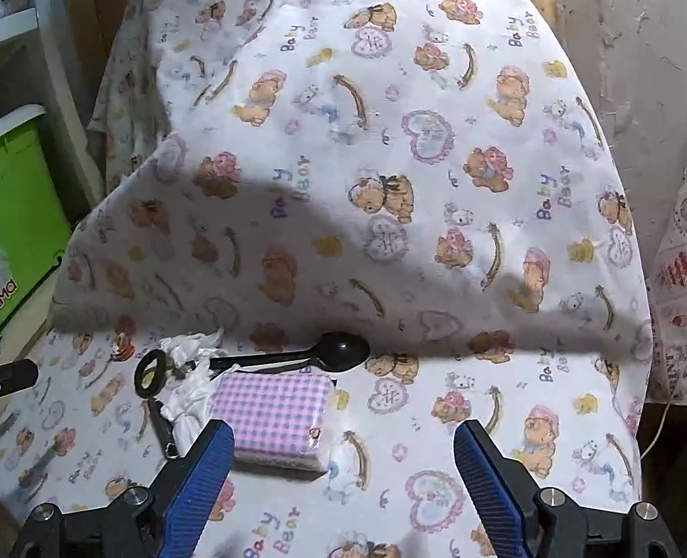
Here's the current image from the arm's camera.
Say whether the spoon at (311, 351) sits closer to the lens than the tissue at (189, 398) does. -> no
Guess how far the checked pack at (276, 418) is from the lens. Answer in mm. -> Roughly 182 millimetres from the viewpoint.
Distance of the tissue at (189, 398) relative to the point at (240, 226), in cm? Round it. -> Just about 11 centimetres.
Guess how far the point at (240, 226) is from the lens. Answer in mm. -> Depth: 217 millimetres.
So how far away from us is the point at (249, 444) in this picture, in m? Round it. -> Maybe 0.17 metres.
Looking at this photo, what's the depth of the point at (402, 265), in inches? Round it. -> It's roughly 8 inches from the lens.
